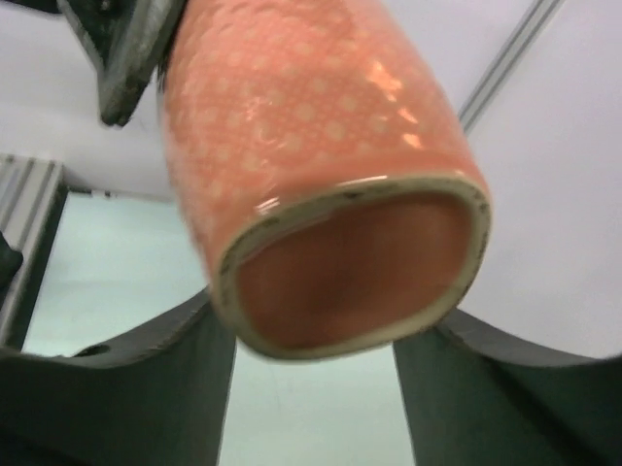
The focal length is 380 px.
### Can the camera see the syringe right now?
No.

